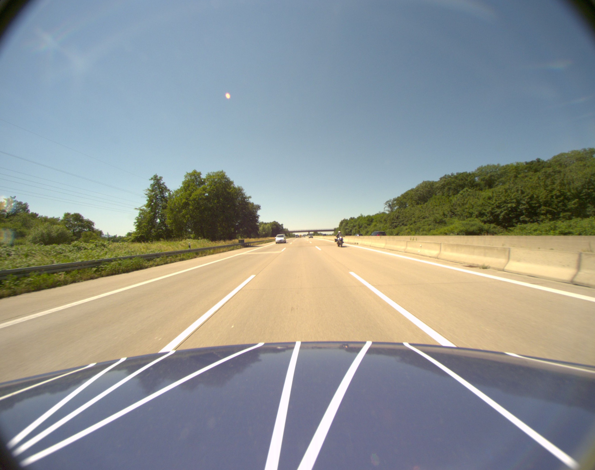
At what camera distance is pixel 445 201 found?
6712cm

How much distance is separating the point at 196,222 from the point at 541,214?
59363mm

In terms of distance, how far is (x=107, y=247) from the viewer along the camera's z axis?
13.6 meters

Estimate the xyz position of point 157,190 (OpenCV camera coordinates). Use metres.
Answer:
(-28.76, -9.42, 42.46)

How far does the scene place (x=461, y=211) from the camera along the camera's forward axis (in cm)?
4775

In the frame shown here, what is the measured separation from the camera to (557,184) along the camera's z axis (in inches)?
1500

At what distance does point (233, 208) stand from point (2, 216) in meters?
97.4

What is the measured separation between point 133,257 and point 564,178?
6800 cm

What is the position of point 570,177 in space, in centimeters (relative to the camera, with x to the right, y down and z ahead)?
(4953, -1078, 3804)

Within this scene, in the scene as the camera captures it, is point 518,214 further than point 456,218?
No

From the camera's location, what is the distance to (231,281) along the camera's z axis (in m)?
7.72

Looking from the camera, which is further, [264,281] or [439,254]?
[439,254]

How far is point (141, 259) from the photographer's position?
11891mm

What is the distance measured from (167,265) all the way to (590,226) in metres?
40.9

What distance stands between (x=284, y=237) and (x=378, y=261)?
32582 millimetres

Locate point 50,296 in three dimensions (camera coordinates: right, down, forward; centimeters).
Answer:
(-792, 188, 666)

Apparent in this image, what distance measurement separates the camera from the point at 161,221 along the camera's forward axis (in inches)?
1588

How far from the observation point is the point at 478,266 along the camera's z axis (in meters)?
8.27

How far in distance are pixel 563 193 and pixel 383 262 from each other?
50.2m

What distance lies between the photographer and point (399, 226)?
66.4 metres

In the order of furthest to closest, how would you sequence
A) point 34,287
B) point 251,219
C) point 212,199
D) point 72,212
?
point 72,212 > point 251,219 > point 212,199 > point 34,287

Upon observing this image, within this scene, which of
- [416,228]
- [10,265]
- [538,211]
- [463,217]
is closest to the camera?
[10,265]

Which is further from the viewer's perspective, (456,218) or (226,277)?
(456,218)
